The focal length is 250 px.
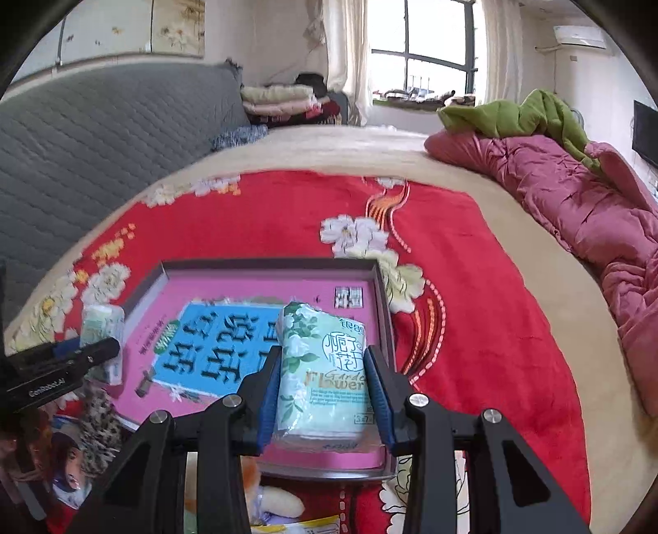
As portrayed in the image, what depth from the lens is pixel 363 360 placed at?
0.366 feet

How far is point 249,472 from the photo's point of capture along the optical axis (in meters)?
0.104

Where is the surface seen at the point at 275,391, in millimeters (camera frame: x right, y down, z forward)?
(-20, 41, 93)

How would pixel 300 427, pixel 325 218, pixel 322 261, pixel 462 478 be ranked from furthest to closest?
pixel 325 218
pixel 322 261
pixel 462 478
pixel 300 427

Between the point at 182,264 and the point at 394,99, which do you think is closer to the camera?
the point at 182,264

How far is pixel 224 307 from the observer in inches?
10.67

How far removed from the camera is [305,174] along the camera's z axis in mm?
526

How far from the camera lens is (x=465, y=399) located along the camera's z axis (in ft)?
0.594

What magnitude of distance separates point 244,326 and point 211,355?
46 mm

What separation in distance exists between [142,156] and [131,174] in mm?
92

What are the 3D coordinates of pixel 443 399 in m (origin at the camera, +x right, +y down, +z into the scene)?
(0.099, 0.095, 0.183)

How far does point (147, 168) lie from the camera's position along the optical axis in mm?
676

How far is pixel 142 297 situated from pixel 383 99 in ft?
9.187

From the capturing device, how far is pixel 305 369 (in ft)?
0.328

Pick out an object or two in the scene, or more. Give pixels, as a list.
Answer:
- printed packet (68, 472)

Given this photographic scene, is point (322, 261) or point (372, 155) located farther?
point (372, 155)

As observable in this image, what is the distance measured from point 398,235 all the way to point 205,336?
0.953 ft

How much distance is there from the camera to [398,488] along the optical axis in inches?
5.00
